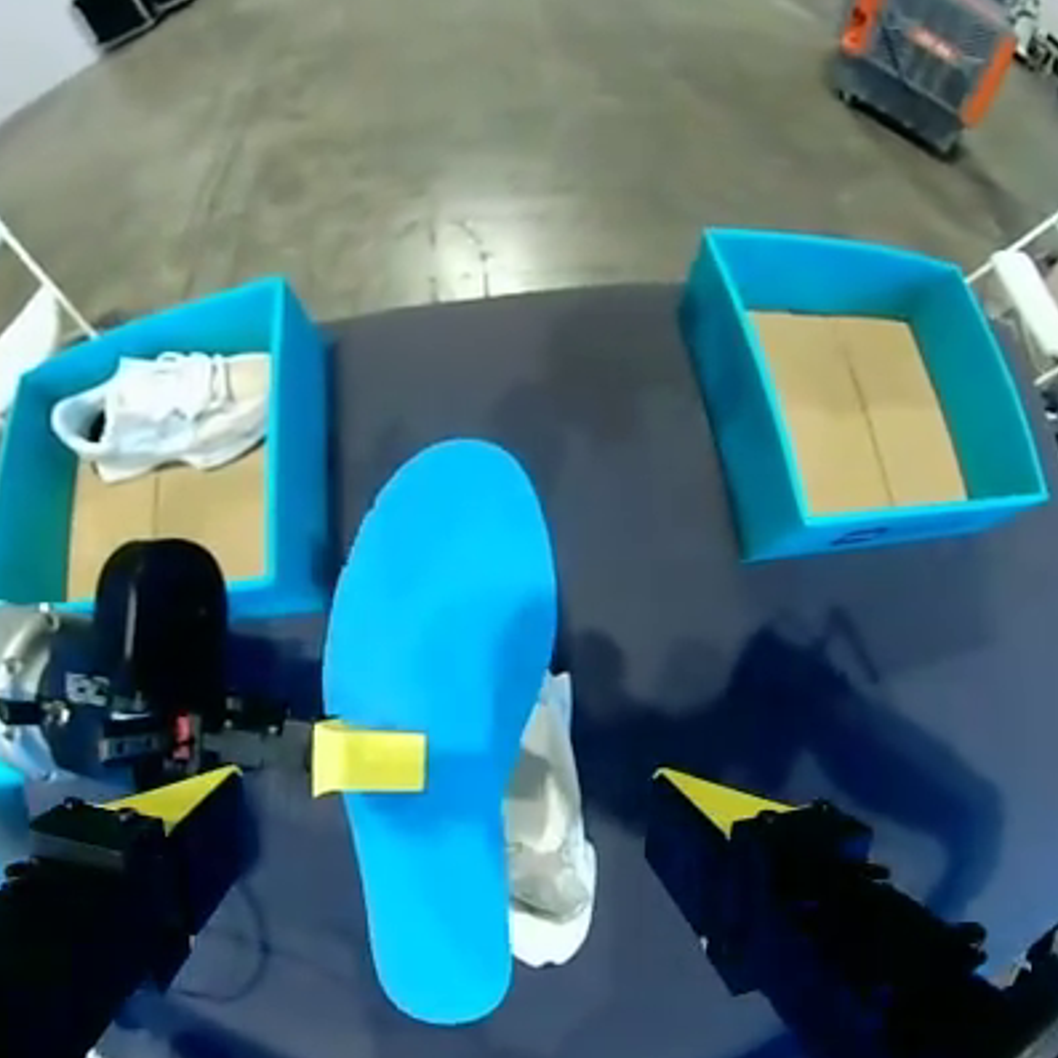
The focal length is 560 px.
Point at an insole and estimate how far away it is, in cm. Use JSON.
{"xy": [441, 640], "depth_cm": 21.1}
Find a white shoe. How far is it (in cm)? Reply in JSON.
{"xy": [195, 411], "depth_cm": 50.6}
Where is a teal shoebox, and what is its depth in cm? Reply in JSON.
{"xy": [771, 446], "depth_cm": 39.9}
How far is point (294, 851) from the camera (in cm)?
50.3
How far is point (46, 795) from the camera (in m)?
0.544
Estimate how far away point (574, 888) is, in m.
0.348
